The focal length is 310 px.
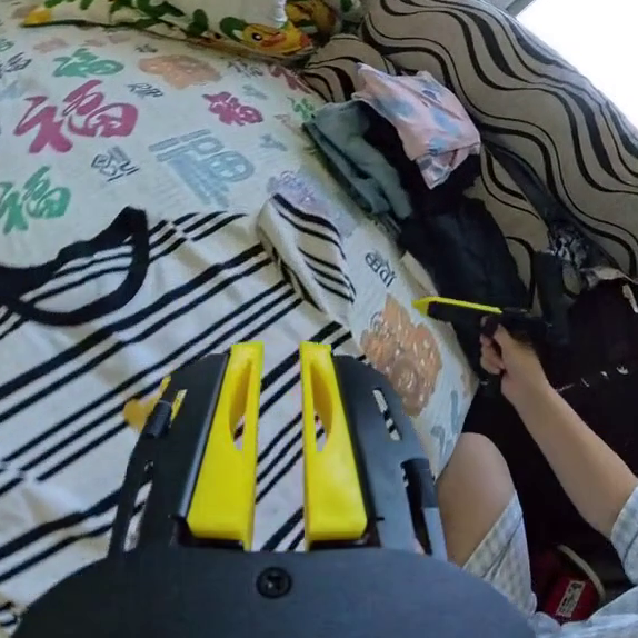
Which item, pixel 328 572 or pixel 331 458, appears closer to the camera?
pixel 328 572

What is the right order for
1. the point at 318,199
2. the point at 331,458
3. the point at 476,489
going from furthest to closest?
the point at 318,199 > the point at 476,489 > the point at 331,458

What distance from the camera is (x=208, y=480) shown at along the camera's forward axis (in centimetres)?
6.5

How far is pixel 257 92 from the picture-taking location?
559 mm

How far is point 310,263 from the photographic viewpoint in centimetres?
39.6

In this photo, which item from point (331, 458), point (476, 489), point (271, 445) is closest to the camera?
point (331, 458)

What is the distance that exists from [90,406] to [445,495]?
1.508ft

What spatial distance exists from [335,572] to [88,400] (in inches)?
9.97

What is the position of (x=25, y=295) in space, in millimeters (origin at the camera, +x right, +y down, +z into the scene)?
(-263, -26, 199)

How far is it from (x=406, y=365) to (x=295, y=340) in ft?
0.573

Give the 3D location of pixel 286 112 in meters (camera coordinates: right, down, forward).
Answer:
(-0.059, -0.435, 0.574)

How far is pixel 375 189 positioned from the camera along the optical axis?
0.519 m

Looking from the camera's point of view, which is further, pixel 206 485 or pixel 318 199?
pixel 318 199

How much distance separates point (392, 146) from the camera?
517 millimetres

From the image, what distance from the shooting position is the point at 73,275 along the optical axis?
0.232 m

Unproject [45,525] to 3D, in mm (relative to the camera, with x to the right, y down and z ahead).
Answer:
(-211, 161, 146)

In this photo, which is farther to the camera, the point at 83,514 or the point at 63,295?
the point at 63,295

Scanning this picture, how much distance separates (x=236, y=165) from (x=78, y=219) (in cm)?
24.0

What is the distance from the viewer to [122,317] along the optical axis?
0.247 metres

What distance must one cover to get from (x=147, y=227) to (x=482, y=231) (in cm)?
57.9

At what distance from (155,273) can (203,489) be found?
0.271 meters

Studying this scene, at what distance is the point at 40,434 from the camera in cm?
17.3

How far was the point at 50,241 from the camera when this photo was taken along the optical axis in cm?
23.2
